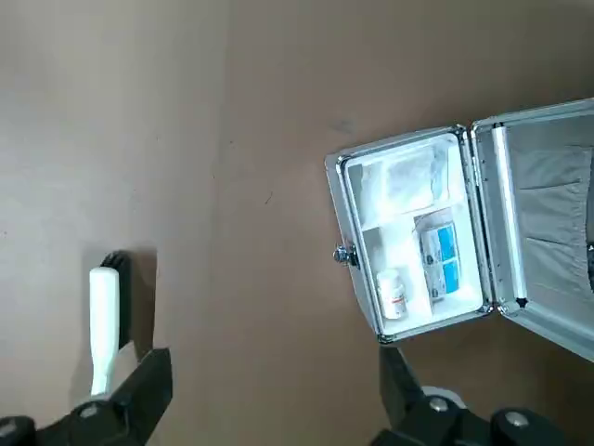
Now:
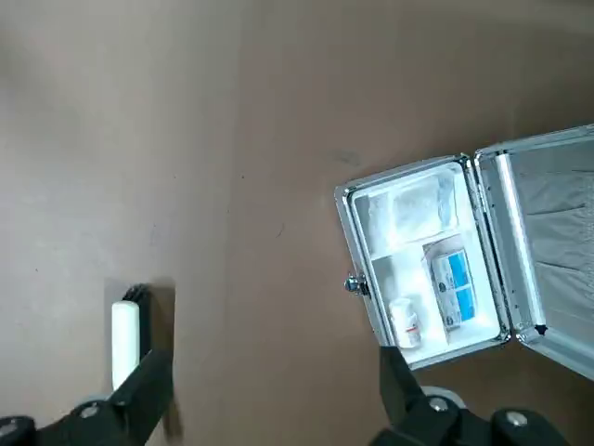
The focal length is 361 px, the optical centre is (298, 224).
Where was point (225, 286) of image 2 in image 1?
[210, 254]
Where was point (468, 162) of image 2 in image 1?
[464, 133]
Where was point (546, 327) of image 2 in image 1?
[526, 300]
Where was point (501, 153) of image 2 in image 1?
[498, 126]
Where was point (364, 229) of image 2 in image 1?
[356, 199]
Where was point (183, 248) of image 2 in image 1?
[166, 214]
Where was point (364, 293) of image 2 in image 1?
[353, 263]
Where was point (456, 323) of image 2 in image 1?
[440, 295]
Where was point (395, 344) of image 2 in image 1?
[381, 315]
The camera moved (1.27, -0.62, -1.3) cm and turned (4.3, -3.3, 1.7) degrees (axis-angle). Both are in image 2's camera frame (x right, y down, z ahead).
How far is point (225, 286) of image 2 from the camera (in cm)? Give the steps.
Match in image 1: (210, 254)
Lens distortion: small
Without the rotation = (210, 254) rotated by (-4.3, 3.3, -1.7) degrees = (232, 283)
Disparity in x = 232 − 225 = 7 px, too small to triangulate
Depth ≈ 56.3 cm
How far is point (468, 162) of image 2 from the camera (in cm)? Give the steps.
Match in image 1: (464, 133)
Lens distortion: small
Without the rotation = (464, 133) rotated by (-4.3, 3.3, -1.7) degrees = (484, 154)
Disparity in x = 484 − 468 = 16 px
Pixels from centre = 484 − 298 = 186 px
Depth = (focal length × move right − pixels from centre × move ahead) / disparity = (361 × 1.27 − 186 × (-1.3)) / 16 = (458.47 − (-241.8)) / 16 = 700.27 / 16 = 43.8 cm
